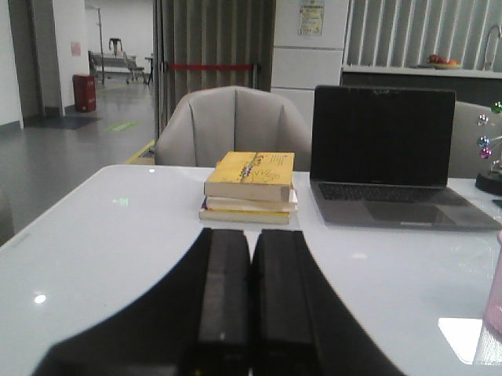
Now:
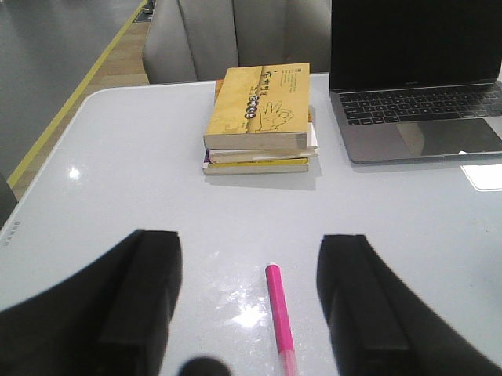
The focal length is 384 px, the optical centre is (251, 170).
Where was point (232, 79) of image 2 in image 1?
[231, 156]
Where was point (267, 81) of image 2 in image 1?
[259, 160]
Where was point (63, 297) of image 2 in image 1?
on the gripper
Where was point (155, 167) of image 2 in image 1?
[157, 211]
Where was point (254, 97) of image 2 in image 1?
[248, 166]
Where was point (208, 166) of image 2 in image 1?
[204, 211]
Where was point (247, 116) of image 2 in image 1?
[241, 175]
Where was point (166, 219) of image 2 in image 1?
[162, 242]
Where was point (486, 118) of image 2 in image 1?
[437, 205]
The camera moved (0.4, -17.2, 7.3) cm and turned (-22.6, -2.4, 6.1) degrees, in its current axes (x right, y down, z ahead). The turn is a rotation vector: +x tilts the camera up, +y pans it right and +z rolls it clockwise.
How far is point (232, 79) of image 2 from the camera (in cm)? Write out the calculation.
Match in image 1: (231, 156)
Lens distortion: small
Without the rotation = (231, 156) rotated by (22.6, 2.4, -6.1) degrees = (236, -4)
Parallax in y = -4 - 79 = -83 px
Pixels from centre = -4 - 170 = -174 px
Depth = (focal length * move down - pixels from centre * move ahead) / parallax = (384 * (-17.2) - (-174) * 7.3) / (-83) = (-6604.8 - (-1270.2)) / (-83) = -5334.6 / (-83) = 64.3 cm
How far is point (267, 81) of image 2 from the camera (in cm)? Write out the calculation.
Match in image 1: (259, 160)
Lens distortion: small
Without the rotation = (259, 160) rotated by (22.6, 2.4, -6.1) degrees = (267, -3)
Parallax in y = -3 - 81 = -84 px
Pixels from centre = -3 - 170 = -173 px
Depth = (focal length * move down - pixels from centre * move ahead) / parallax = (384 * (-17.2) - (-173) * 7.3) / (-84) = (-6604.8 - (-1262.9)) / (-84) = -5341.9 / (-84) = 63.6 cm
